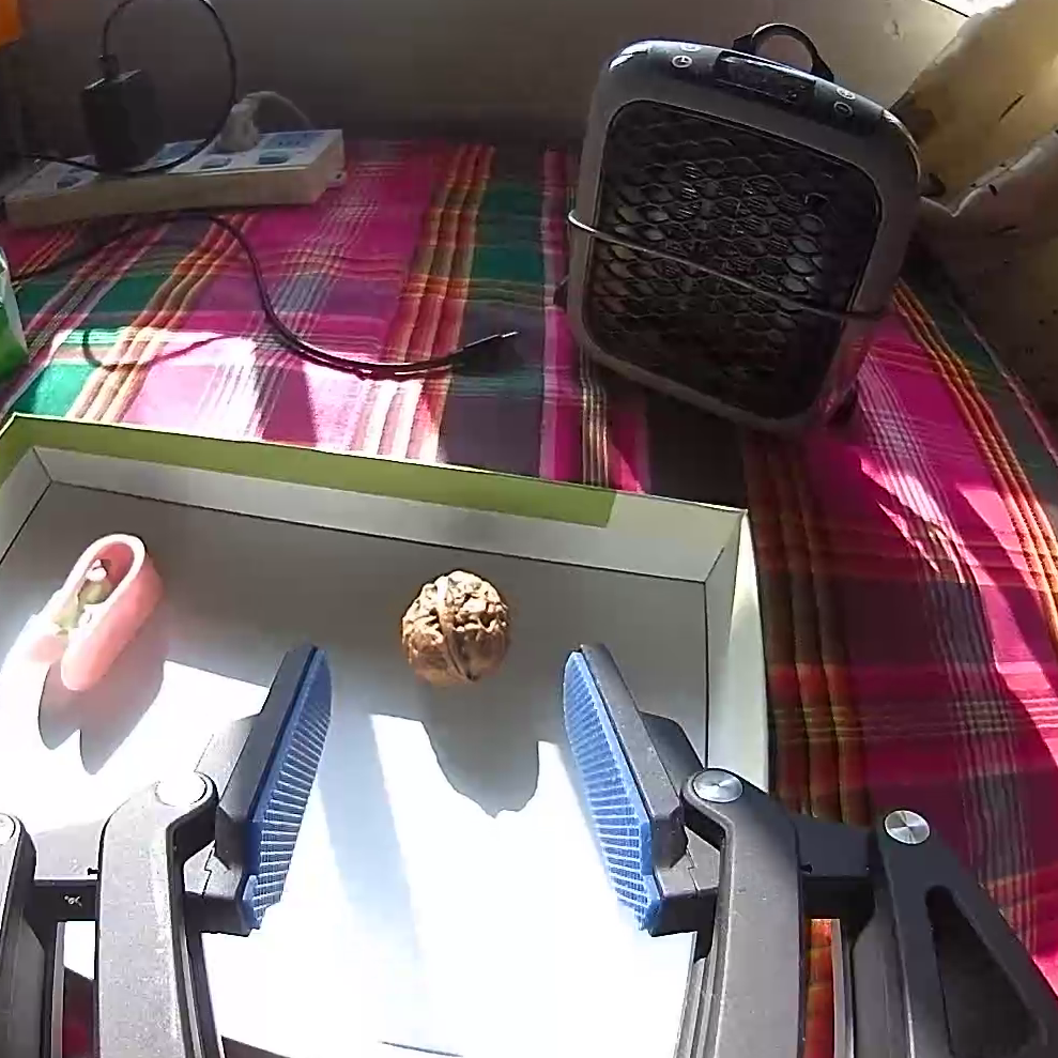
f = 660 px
Query: Is a left pan the correct fix for the pink clip at (110, 592) being off-centre?
(1) no
(2) yes
Result: 2
Query: If the small heater at (746, 196) were pushed straight away from the walnut at (455, 630), which way would it move from the camera's view, right or left?
(1) right
(2) left
Result: 1
Query: Viewing this photo on a small screen that starts at the top and scrolls down, which of the pink clip at (110, 592) or the small heater at (746, 196) comes into view first?
(1) the pink clip
(2) the small heater
Result: 2
Query: If tape were laid horizontally from the left edge of the picture, which would it reach only using more tape, the walnut at (455, 630) or the small heater at (746, 196)?
(1) the walnut
(2) the small heater
Result: 2
